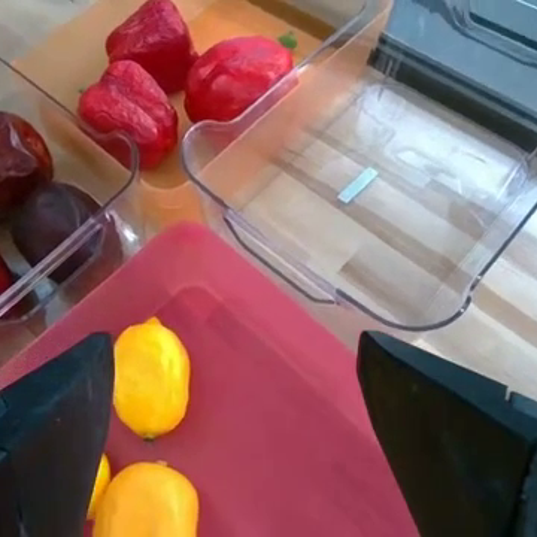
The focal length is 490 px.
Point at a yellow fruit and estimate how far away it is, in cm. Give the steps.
Pixel: (149, 501)
Edge pixels: (103, 499), (197, 499)
Apparent size = 197 − 103 = 94 px
Real size ≈ 4.9 cm
Depth = focal length × real size ÷ apparent size = 490 × 4.9 ÷ 94 = 25.5 cm
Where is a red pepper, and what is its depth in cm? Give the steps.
Pixel: (123, 105)
Edge pixels: (99, 80), (170, 151)
Apparent size = √((170 − 99)² + (151 − 80)²) = 100 px
Real size ≈ 7.3 cm
Depth = focal length × real size ÷ apparent size = 490 × 7.3 ÷ 100 = 35.8 cm
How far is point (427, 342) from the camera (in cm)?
32.0
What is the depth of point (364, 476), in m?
0.28
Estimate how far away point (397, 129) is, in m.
0.40
